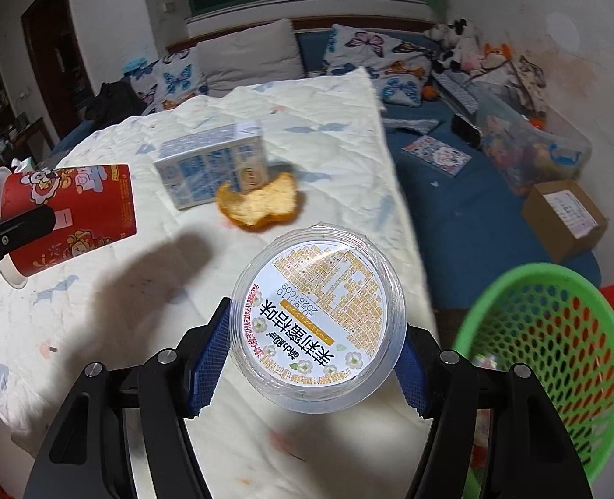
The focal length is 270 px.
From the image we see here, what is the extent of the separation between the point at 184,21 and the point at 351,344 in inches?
105.67

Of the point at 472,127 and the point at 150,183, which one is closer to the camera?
the point at 150,183

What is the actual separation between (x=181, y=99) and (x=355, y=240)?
5.664 ft

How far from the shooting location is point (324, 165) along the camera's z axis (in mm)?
289

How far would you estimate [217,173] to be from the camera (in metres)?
0.242

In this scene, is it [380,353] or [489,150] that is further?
[489,150]

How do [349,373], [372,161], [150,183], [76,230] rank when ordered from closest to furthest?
[349,373]
[76,230]
[372,161]
[150,183]

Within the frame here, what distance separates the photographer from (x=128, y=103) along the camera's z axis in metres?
1.323

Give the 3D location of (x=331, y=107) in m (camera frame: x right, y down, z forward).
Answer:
(0.038, -0.226, 0.386)

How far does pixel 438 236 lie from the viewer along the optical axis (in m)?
0.599

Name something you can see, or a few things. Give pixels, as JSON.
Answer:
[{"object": "clear tub", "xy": [318, 319]}]

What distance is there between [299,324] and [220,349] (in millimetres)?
33

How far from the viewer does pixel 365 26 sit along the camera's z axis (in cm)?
130.0

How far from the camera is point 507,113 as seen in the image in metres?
0.572

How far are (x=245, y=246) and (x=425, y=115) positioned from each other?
3.825 ft

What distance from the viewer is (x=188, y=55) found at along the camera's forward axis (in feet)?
3.991

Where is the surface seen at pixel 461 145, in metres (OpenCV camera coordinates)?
(0.586, -0.385, 0.844)

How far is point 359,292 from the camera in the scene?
9.4 cm
